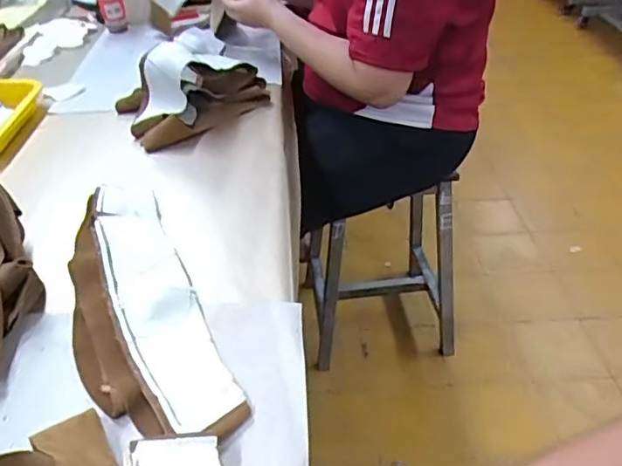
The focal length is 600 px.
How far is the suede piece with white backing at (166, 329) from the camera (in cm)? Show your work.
Edges: (104, 185), (220, 440)
Real span ≈ 29.0 cm
Span in pixels = √((220 − 104)² + (440 − 185)²) = 280 px
Depth = focal length × real span / span in pixels = 600 × 29.0 / 280 = 62.1 cm
